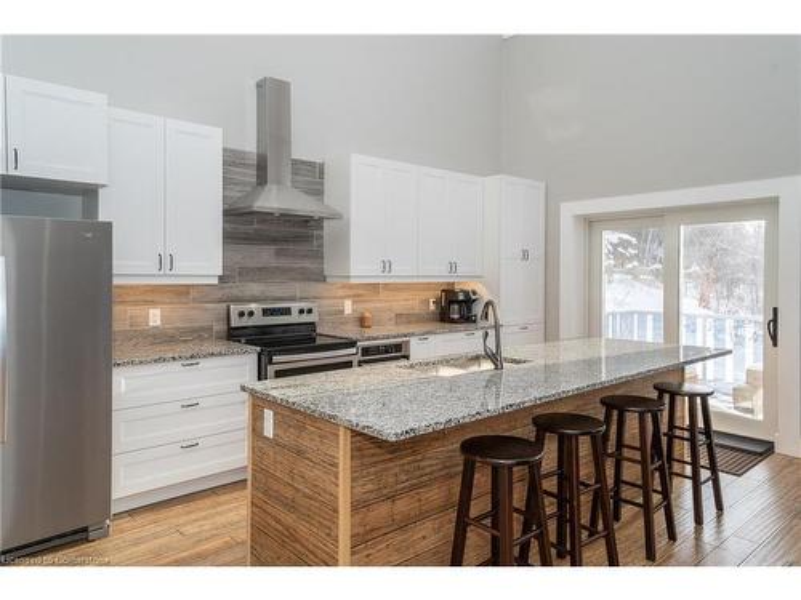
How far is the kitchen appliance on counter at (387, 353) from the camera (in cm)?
448.0
